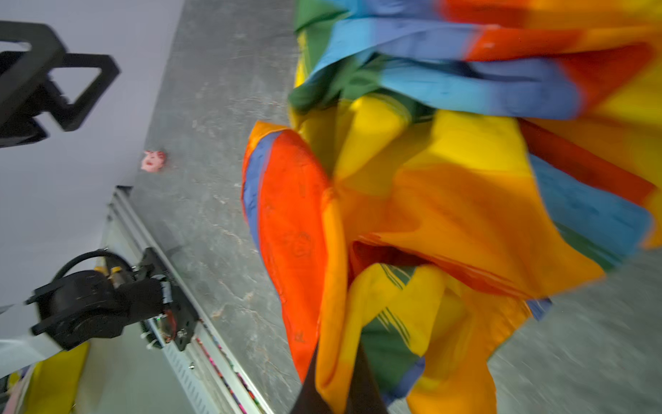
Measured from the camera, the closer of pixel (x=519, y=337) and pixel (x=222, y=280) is pixel (x=519, y=337).
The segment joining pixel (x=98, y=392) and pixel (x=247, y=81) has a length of 75.6 centimeters.
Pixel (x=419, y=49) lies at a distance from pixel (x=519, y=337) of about 20.9 centimeters.
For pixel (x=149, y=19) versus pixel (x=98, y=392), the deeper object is pixel (x=98, y=392).
